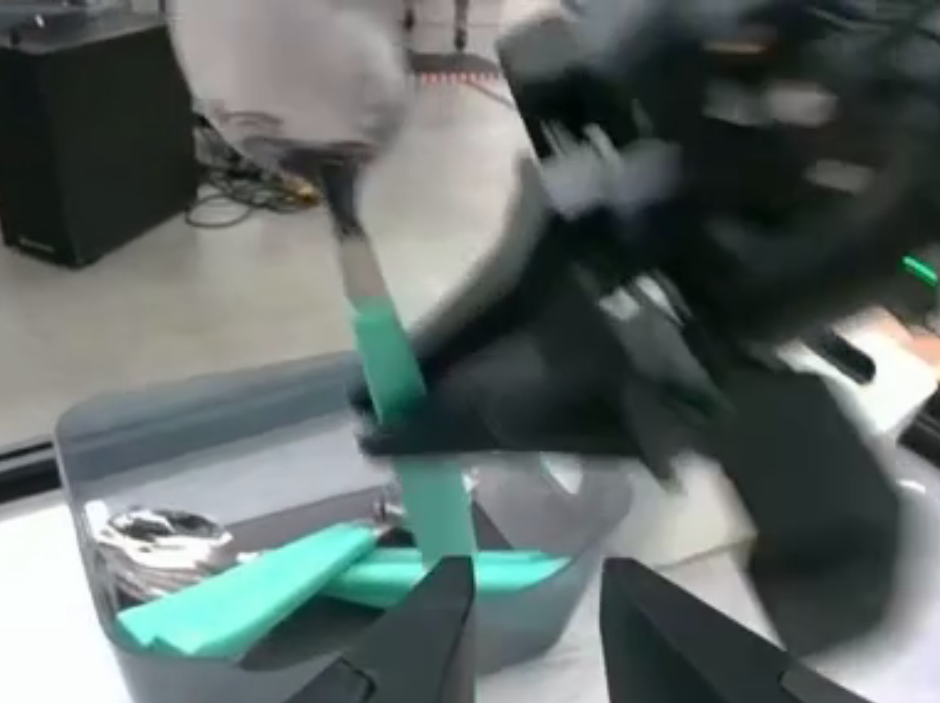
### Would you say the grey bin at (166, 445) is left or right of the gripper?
Left.

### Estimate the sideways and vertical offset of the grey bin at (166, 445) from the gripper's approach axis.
0.162 m to the left, 0.078 m down.

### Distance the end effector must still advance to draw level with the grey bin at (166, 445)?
0.279 m.

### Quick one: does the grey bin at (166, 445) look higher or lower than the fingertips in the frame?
Higher.

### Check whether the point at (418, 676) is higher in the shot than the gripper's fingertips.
No.

